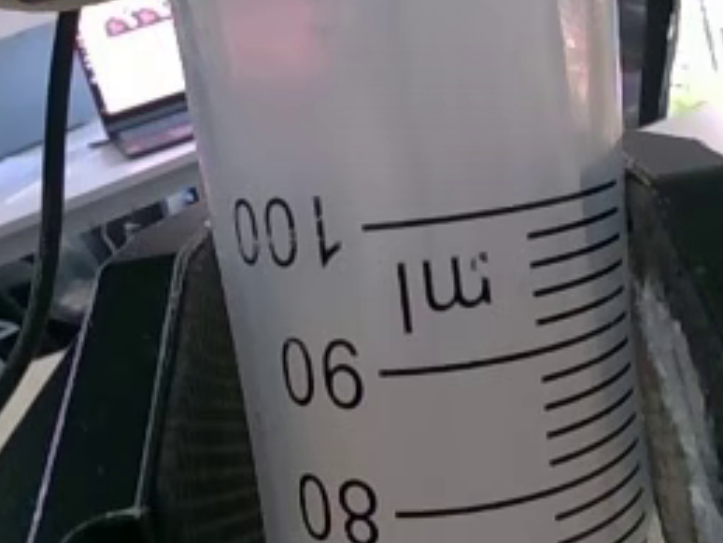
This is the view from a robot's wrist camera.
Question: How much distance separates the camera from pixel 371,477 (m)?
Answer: 0.08

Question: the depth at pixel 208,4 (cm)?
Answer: 8

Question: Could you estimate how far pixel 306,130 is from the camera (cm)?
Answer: 8

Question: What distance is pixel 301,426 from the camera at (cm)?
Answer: 8

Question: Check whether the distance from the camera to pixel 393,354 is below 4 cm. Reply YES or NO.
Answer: NO

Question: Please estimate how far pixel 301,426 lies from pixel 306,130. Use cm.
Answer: 2

